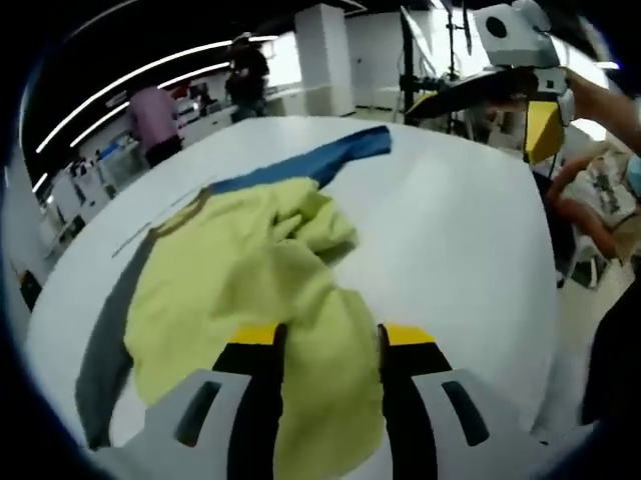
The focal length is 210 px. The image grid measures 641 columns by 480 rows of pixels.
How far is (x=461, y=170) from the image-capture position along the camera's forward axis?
285 millimetres

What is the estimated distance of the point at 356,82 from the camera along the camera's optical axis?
13.175 feet

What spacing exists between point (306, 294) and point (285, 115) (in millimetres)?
2886

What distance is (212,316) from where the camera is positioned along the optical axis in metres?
0.146

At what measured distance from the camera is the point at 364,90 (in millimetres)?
4050

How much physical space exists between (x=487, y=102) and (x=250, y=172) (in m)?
0.371

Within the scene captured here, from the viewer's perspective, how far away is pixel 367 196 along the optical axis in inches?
10.02

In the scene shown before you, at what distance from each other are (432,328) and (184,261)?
0.251 meters

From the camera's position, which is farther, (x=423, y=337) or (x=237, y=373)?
(x=423, y=337)

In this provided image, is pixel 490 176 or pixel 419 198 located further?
pixel 490 176

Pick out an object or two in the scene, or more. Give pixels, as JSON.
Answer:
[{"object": "shirt", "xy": [240, 270]}]

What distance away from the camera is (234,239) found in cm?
21.8

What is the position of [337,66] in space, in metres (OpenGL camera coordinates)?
(0.156, 3.349, -3.238)

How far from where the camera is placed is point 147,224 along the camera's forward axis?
0.958 feet

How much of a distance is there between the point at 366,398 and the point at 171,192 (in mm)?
506

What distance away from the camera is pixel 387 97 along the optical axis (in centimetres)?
385.8

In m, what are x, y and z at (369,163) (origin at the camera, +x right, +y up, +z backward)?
(0.065, 0.116, -0.327)

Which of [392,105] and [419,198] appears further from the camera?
[392,105]
